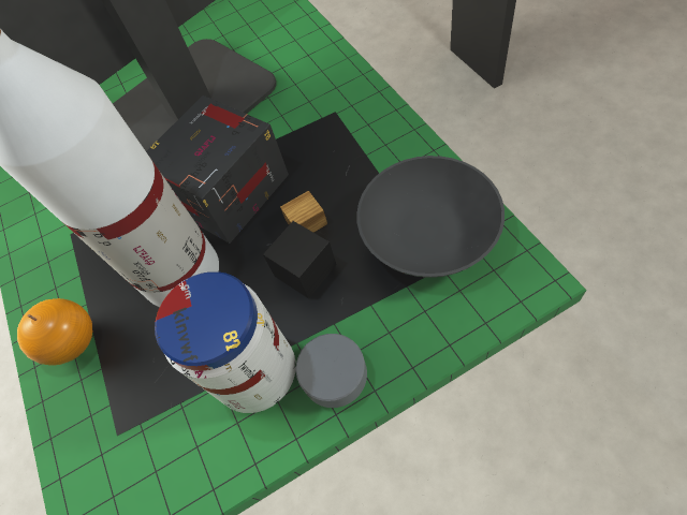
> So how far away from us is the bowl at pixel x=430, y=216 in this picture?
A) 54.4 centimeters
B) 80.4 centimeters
A) 54.4 centimeters
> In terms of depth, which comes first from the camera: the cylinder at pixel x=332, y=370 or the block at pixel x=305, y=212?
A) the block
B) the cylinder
B) the cylinder
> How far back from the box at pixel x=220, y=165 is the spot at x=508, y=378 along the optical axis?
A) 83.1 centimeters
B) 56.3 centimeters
A) 83.1 centimeters
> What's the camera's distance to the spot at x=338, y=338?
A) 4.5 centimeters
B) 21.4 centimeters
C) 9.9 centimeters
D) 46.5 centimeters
D) 46.5 centimeters
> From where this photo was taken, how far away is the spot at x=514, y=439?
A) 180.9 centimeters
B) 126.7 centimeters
B) 126.7 centimeters
